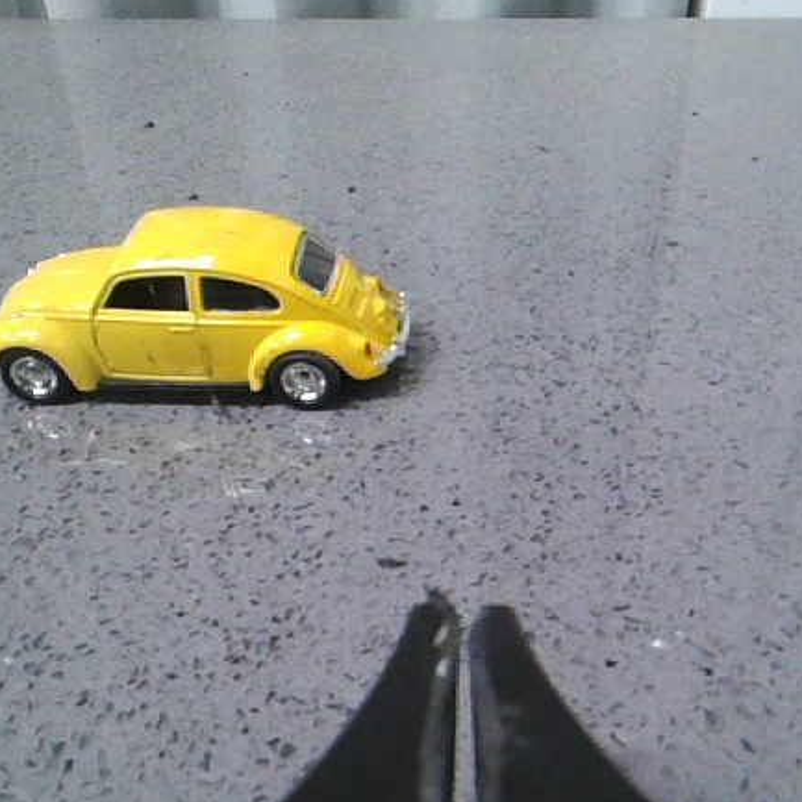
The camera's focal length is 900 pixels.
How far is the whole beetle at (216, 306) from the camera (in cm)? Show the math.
Real size ≈ 10.7 cm
Edges: (1, 302), (408, 310)
Size in the image = √((408 - 1)² + (310 - 302)²) = 407 px
Distance from the camera = focal length · real size / size in the image = 900 · 10.7 / 407 = 23.7 cm
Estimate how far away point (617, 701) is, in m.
0.165
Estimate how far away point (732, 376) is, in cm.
25.3
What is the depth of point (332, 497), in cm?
21.0
